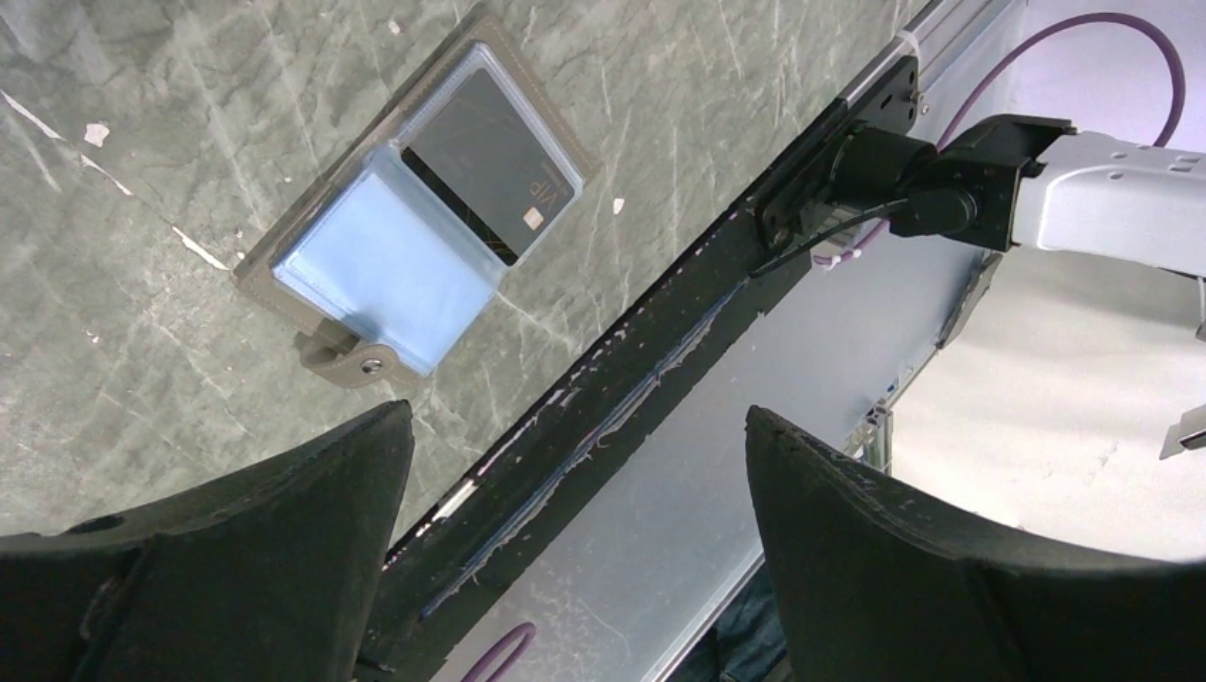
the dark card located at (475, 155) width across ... 0.05 m.
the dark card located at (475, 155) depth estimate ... 0.28 m.
